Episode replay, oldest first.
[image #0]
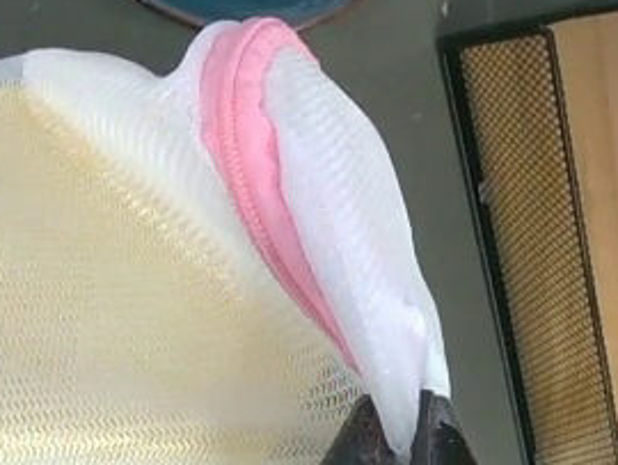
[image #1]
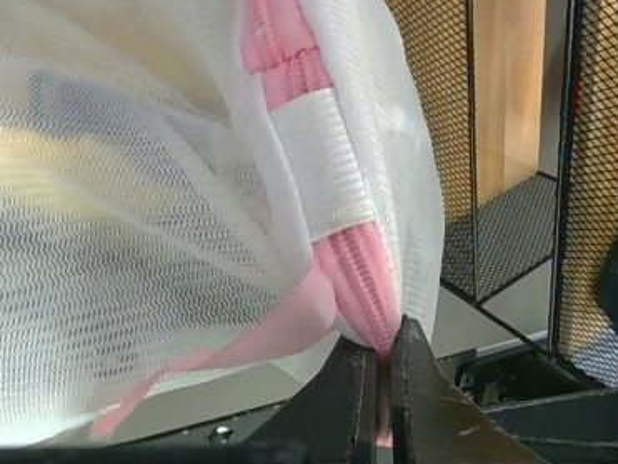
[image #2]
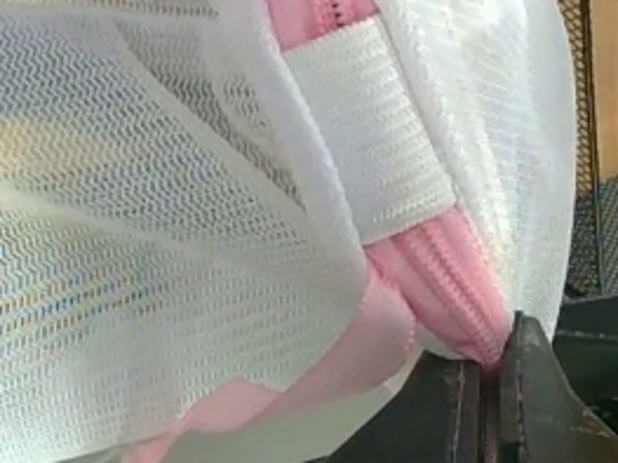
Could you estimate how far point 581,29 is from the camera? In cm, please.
33.8
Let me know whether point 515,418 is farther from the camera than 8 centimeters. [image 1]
yes
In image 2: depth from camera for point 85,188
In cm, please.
14.8
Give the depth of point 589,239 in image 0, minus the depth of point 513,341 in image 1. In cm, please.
-29.1
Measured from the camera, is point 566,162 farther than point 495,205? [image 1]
no
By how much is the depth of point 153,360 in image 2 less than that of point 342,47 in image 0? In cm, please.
26.4
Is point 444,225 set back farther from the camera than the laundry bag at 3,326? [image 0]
yes
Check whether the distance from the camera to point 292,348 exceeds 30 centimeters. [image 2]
no
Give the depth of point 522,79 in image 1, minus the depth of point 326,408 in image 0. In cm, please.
31.1
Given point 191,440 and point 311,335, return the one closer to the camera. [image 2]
point 311,335
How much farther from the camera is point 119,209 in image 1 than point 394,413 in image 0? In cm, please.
2.3
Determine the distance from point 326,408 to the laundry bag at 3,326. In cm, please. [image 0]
6.3
